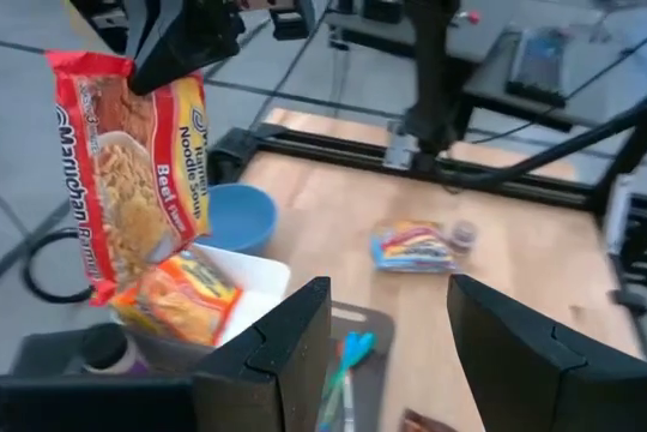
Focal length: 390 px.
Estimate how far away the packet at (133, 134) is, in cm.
24.9
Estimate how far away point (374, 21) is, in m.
1.078
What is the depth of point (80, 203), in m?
0.213
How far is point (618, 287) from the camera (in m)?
0.665
